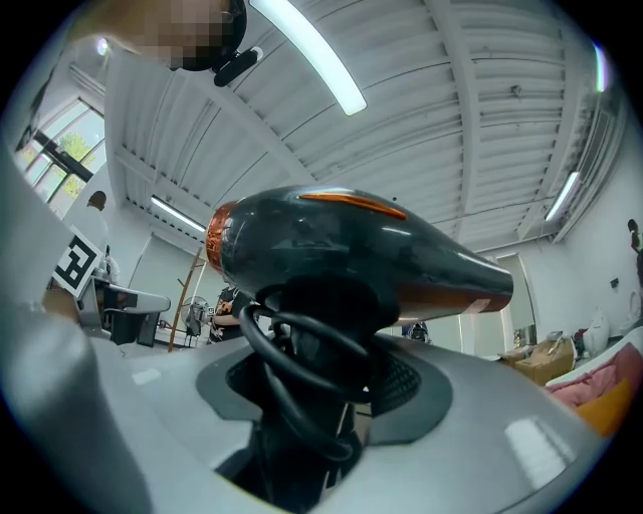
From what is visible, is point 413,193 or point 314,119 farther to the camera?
point 413,193

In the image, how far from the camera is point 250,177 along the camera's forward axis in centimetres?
181.1

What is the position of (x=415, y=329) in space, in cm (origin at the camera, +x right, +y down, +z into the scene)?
(154.4, 123.3, 212.1)

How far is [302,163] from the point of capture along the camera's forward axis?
1.642 m

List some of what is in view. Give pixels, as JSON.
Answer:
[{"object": "dryer", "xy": [351, 245]}]

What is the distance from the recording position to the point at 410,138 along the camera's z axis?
1222mm

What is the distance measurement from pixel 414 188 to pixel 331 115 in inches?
54.66

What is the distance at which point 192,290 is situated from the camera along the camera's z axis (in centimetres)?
355.6

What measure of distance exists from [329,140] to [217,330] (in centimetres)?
216.3

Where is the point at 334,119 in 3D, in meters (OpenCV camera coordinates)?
(0.120, -1.315, 1.182)

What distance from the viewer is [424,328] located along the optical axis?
2151 mm

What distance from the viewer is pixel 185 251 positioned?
3781 millimetres

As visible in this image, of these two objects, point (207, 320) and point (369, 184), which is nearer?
point (207, 320)

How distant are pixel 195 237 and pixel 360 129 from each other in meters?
4.466

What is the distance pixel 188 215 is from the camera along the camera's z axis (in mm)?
2522

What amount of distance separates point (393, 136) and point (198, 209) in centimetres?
330.5

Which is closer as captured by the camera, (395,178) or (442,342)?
(395,178)

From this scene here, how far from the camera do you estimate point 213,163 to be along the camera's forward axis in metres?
1.581
